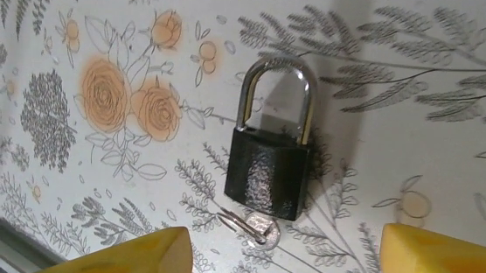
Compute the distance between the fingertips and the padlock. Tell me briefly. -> roughly 1.3 inches
